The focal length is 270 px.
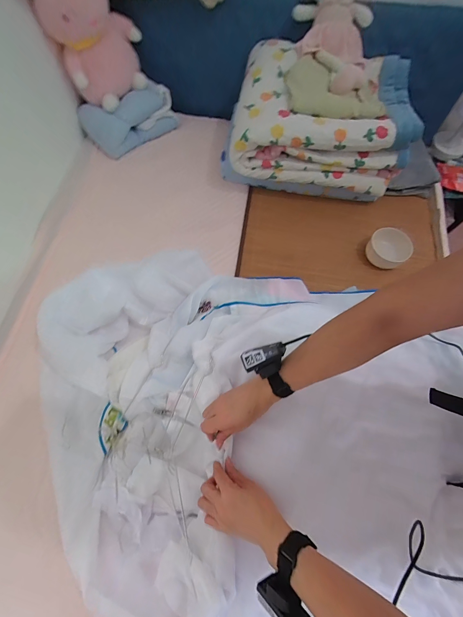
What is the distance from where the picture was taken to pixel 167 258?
70.1 cm

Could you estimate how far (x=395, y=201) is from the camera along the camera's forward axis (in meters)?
0.848

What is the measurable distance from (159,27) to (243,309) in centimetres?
85.6

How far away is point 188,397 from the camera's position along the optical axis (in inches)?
21.98

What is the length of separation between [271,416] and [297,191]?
680 mm

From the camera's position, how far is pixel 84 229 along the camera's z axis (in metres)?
0.871

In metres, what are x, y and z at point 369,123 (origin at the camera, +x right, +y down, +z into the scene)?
(0.333, -0.448, 0.666)

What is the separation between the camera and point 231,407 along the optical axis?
450mm

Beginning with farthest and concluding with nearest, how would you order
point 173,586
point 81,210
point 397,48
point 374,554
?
point 81,210 → point 397,48 → point 374,554 → point 173,586

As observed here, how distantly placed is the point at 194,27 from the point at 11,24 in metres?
0.451

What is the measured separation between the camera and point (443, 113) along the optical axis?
105.2 centimetres

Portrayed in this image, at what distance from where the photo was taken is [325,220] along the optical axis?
813mm

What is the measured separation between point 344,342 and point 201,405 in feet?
0.936

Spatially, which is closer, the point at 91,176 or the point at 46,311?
the point at 46,311

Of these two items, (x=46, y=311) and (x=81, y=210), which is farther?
(x=81, y=210)

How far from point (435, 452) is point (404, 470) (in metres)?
0.079

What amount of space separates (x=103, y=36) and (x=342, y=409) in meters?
1.107

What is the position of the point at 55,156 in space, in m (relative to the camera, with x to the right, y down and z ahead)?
(-0.584, -0.505, 0.912)

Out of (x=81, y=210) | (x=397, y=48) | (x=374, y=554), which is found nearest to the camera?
(x=374, y=554)

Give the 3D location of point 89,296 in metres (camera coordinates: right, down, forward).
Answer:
(-0.331, -0.029, 0.642)

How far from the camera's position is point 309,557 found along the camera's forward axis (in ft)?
1.151

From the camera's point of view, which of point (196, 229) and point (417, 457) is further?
point (196, 229)

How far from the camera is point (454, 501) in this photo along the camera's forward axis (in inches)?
21.79
